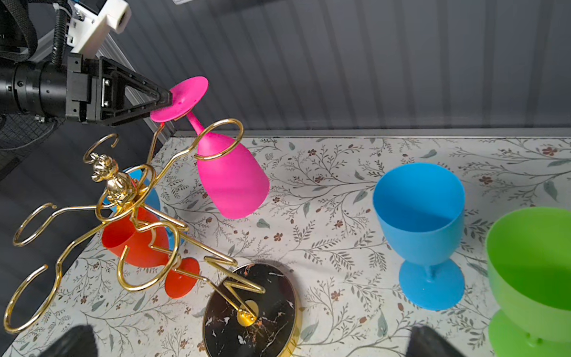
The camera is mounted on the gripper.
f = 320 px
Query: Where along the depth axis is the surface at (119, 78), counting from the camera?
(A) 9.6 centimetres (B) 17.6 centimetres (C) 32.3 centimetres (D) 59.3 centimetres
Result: (C) 32.3 centimetres
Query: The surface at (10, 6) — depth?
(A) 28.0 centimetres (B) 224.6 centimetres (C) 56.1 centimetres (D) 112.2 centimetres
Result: (A) 28.0 centimetres
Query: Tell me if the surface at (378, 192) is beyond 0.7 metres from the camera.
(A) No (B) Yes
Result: (A) No
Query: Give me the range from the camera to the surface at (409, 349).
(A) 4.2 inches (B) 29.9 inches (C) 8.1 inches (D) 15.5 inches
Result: (A) 4.2 inches
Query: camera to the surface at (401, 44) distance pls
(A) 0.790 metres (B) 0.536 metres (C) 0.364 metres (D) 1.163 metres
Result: (B) 0.536 metres
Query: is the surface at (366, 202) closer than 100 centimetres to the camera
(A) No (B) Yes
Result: (B) Yes
